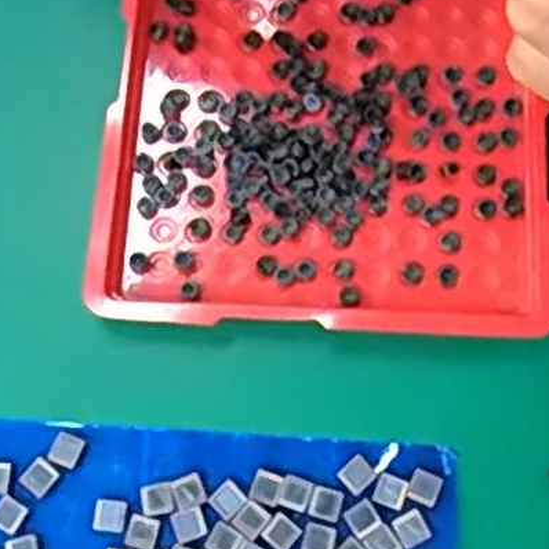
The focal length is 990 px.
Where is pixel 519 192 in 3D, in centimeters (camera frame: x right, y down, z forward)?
(5.5, -1.8, 22.0)

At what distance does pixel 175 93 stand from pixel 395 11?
0.056m

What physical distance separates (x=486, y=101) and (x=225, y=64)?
62 mm

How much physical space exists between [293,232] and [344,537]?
6.6 centimetres

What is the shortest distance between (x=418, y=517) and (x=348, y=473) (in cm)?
1.6

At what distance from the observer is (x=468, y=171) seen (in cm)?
22.3

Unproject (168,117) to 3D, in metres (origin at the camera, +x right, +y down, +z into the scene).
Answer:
(-0.025, -0.036, 0.231)

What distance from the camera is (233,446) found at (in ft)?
0.693

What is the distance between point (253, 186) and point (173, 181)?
18mm

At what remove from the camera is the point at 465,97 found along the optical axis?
22.8cm

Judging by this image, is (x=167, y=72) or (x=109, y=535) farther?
(x=167, y=72)

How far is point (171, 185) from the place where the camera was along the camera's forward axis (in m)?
0.226

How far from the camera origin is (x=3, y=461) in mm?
213

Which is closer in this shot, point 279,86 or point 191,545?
point 191,545

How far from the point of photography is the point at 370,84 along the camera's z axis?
0.752 ft

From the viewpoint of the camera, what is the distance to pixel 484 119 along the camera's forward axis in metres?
0.226

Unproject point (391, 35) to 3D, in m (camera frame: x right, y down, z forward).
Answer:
(0.028, -0.057, 0.233)

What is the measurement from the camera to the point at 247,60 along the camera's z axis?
0.766 feet

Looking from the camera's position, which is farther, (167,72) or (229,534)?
(167,72)

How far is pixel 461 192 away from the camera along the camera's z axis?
0.222 m

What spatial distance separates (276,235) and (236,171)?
17mm
